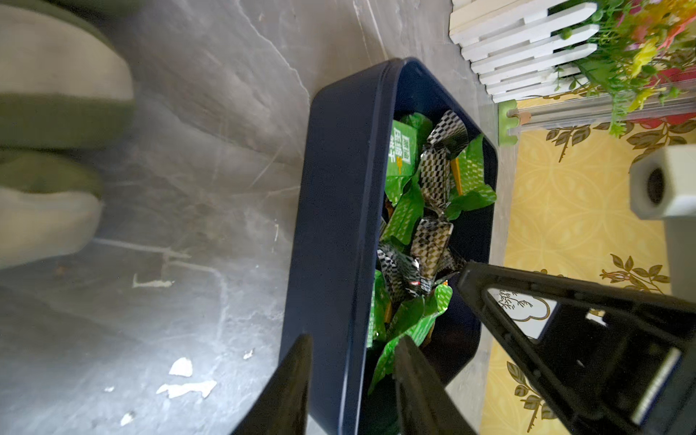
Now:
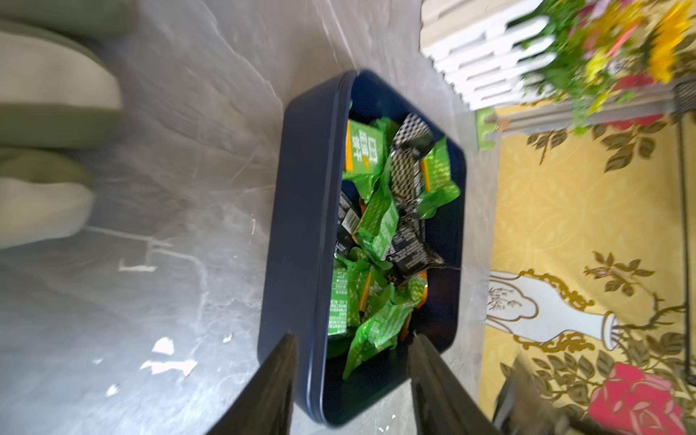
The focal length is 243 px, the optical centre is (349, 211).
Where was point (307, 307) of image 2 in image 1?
[340, 328]
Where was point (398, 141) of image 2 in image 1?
[433, 140]
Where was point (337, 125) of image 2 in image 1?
[380, 121]
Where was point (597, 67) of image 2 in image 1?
[646, 60]
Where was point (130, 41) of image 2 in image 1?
[143, 18]
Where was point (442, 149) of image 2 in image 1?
[477, 149]
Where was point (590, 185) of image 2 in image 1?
[612, 186]
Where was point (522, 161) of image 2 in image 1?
[540, 158]
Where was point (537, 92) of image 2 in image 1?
[570, 86]
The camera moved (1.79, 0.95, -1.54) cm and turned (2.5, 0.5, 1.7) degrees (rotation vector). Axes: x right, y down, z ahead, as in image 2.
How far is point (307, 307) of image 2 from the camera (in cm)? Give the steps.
Same point in image 1: (340, 328)
Lens distortion: small
With the camera's turn undone = (340, 328) rotated by (-2.5, -0.5, -1.7) degrees = (341, 342)
Shift in y = 342 − 307 = 35 px
Pixels from centre = 342 − 211 = 131 px
Depth = (focal length × move down − pixels from centre × move ahead) / shift = (243 × 0.95 − 131 × (-1.54)) / 35 = (230.85 − (-201.74)) / 35 = 432.59 / 35 = 12.4 cm
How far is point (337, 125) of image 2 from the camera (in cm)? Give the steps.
Same point in image 1: (380, 121)
Lens distortion: small
With the camera's turn undone = (380, 121) rotated by (-2.5, -0.5, -1.7) degrees = (375, 132)
Shift in x = 375 − 337 = 38 px
Pixels from centre = 375 − 349 = 26 px
Depth = (focal length × move right − pixels from centre × move ahead) / shift = (243 × 1.79 − 26 × (-1.54)) / 38 = (434.97 − (-40.04)) / 38 = 475.01 / 38 = 12.5 cm
